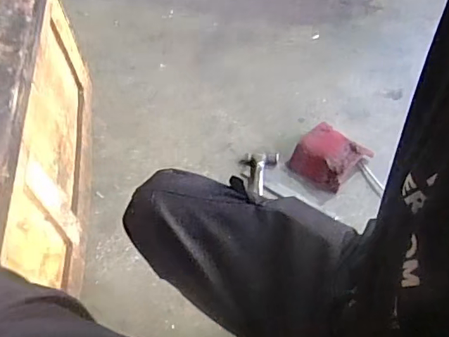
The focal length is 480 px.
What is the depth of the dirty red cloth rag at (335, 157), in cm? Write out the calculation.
Endpoints: (301, 138), (355, 172)
Real span ~ 16.2 cm
Span in the image = sqrt((355 - 301)**2 + (172 - 138)**2) = 64 px
Depth = focal length * real span / span in the image = 480 * 16.2 / 64 = 121.5 cm
